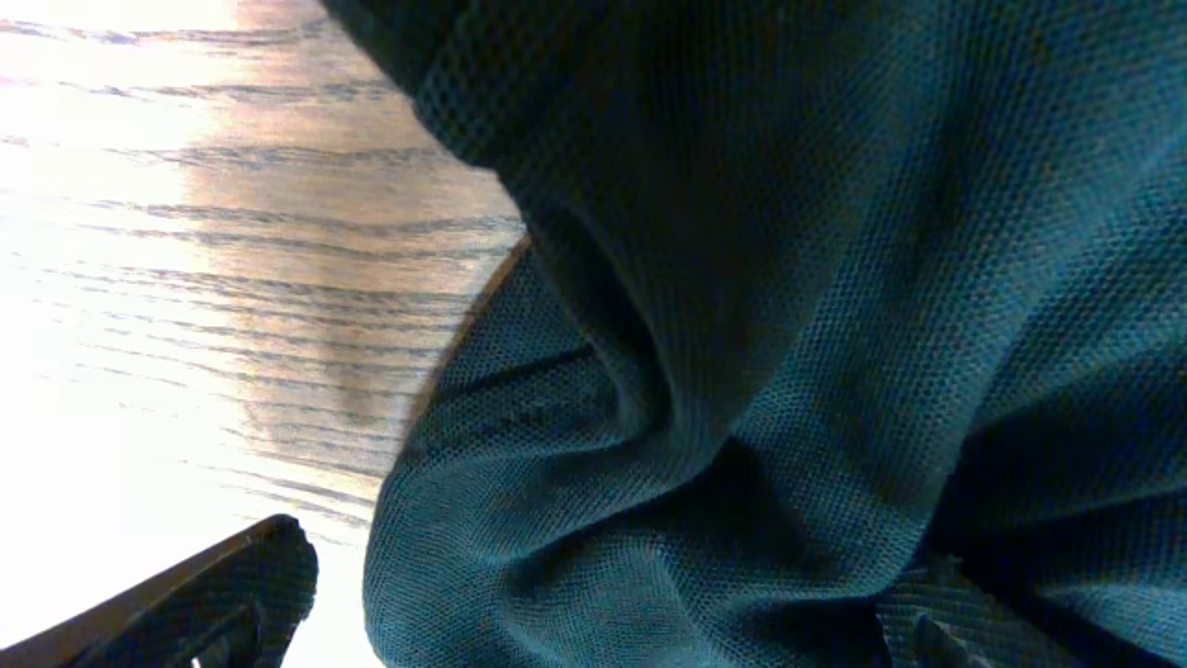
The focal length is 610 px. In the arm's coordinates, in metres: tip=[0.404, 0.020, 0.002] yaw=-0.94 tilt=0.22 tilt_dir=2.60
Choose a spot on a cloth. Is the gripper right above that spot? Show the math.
Cloth: at (818, 370)
Where the gripper would land: (590, 546)
Gap right in the picture ≈ 0.029 m
Gap up in the picture ≈ 0.033 m
Picture right, in the arm's axes = (cos(yaw), sin(yaw)) = (cos(-0.94), sin(-0.94)) = (0.590, -0.808)
Picture up, in the arm's axes = (-sin(yaw), cos(yaw)) = (0.808, 0.590)
Move = gap right · picture right + gap up · picture up = 0.029 · (0.590, -0.808) + 0.033 · (0.808, 0.590) = (0.044, -0.004) m
Target = tip + move = (0.404, 0.020) + (0.044, -0.004) = (0.448, 0.016) m
Distance to move = √(0.044² + (-0.004)²) = 0.044 m
Lined up (within 0.02 m)? 0.044 ≥ 0.02, so no
